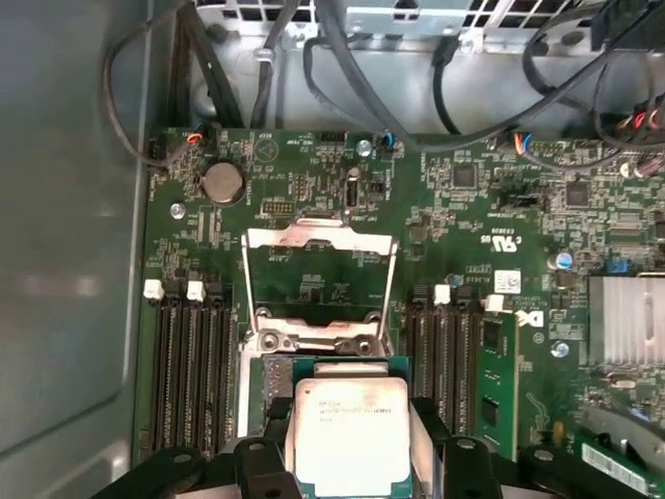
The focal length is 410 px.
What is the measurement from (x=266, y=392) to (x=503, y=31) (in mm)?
229

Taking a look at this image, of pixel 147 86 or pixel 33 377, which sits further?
pixel 147 86

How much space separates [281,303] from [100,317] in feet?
0.27

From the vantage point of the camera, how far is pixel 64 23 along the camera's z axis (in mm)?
150

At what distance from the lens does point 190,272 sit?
208mm

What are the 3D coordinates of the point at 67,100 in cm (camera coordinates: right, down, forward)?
(-9.8, -5.7, 15.2)

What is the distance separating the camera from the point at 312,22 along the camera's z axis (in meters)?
0.22

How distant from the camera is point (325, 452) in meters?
0.15

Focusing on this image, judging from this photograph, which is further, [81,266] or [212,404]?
[212,404]

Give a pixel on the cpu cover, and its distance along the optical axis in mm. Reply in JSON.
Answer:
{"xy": [312, 234], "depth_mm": 195}

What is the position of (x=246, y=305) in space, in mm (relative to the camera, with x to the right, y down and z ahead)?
(-42, 26, 207)

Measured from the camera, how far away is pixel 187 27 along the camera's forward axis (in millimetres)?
221

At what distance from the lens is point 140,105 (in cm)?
20.5

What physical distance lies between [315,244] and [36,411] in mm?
131

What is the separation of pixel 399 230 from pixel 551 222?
0.08 m

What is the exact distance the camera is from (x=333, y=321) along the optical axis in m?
0.21

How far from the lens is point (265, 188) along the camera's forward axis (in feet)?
0.69

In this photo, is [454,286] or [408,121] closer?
[454,286]
